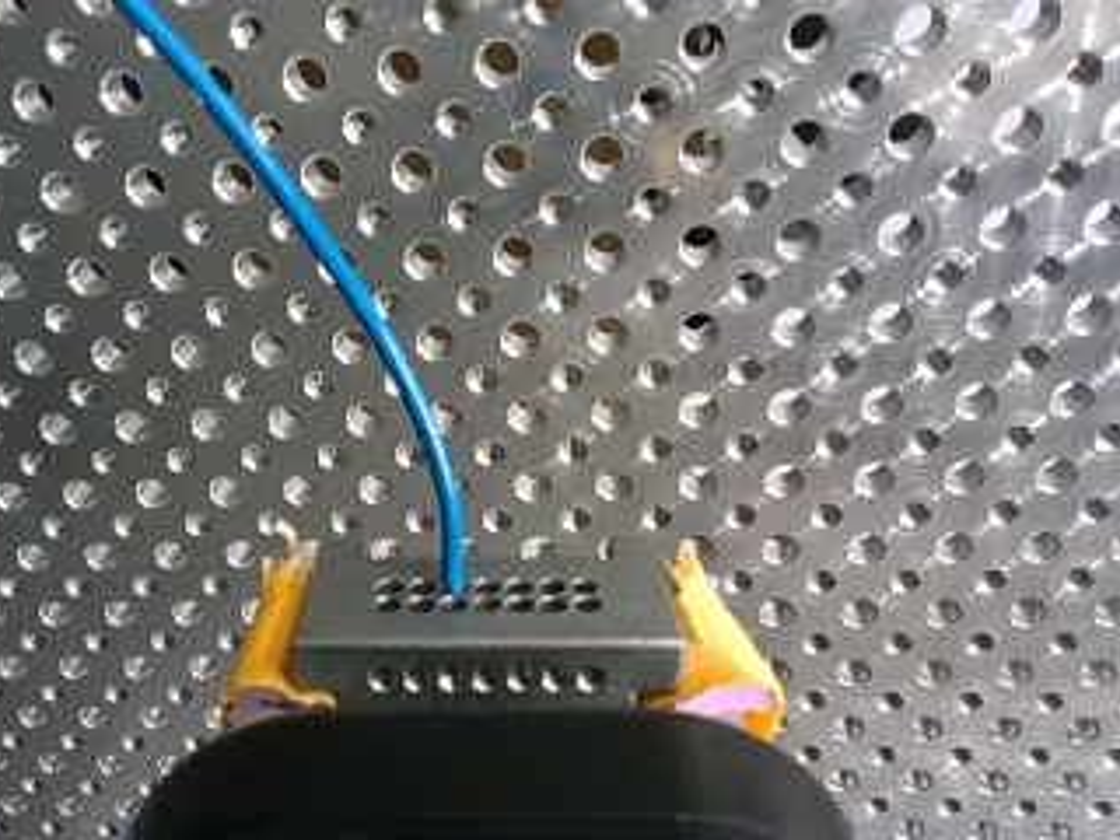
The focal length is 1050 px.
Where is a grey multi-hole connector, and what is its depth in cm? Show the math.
Pixel: (561, 631)
Opposite edges: (302, 624), (677, 624)
Apparent size = 677 - 302 = 375 px
Actual size: about 4.0 cm
Distance from the camera = focal length * actual size / apparent size = 1050 * 4.0 / 375 = 11.2 cm
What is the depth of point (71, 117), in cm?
22.8
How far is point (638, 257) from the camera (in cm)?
22.8
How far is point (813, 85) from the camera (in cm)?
20.7
